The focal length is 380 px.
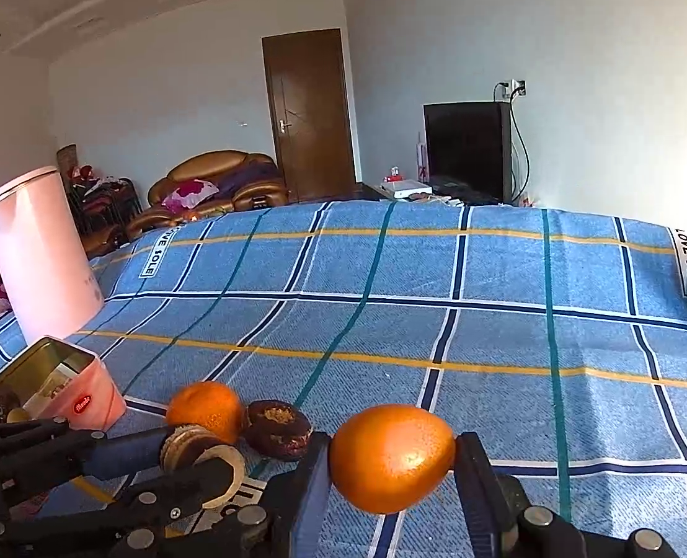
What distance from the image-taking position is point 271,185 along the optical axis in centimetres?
333.2

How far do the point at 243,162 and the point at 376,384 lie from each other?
378.1 cm

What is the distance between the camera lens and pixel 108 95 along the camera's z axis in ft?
10.870

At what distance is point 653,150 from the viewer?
81.3cm

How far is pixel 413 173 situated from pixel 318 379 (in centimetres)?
281.5

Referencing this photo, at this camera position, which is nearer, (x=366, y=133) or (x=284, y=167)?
(x=366, y=133)

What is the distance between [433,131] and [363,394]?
198.1cm

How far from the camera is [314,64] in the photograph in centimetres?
387.8

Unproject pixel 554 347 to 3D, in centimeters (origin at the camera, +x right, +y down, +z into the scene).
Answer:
(14.3, 4.3, 22.8)

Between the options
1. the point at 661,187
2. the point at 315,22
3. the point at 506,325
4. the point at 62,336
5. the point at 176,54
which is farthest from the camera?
the point at 315,22

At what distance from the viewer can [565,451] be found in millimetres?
152

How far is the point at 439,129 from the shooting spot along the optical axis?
6.119 ft

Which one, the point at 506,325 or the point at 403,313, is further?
the point at 403,313

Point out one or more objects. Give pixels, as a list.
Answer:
- pink kettle [42, 252]

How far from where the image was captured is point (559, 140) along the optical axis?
48.31 inches

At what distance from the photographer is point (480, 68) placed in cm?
161.5

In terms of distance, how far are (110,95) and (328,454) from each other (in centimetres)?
469.7

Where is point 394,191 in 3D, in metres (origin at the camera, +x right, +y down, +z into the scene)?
(0.283, -0.510, 2.150)
